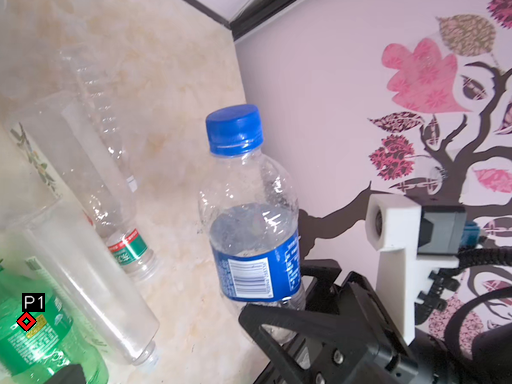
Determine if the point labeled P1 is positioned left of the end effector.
yes

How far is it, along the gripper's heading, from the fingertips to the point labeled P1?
Projected onto the approach axis, the distance from the fingertips to the point labeled P1 comes to 4.2 inches.

